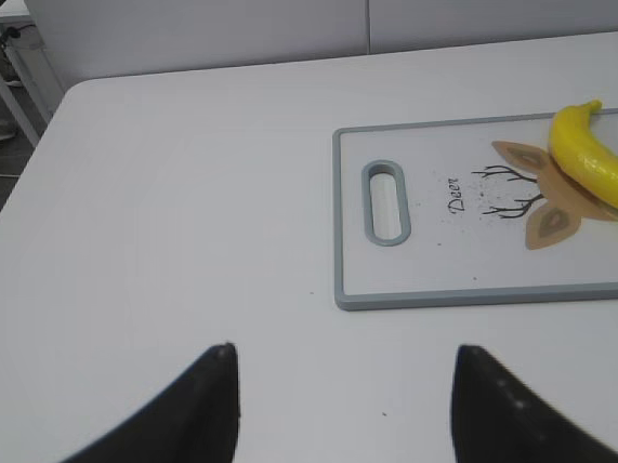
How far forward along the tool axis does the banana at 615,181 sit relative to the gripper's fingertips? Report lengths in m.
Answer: 0.333 m
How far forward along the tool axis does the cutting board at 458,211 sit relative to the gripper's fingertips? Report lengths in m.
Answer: 0.352 m
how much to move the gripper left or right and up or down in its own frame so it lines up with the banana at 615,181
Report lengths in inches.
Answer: 8.9 in right / 1.3 in down
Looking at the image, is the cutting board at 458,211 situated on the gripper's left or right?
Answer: Right
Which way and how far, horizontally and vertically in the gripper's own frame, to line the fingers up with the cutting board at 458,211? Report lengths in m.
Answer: 0.105 m right / 0.066 m down
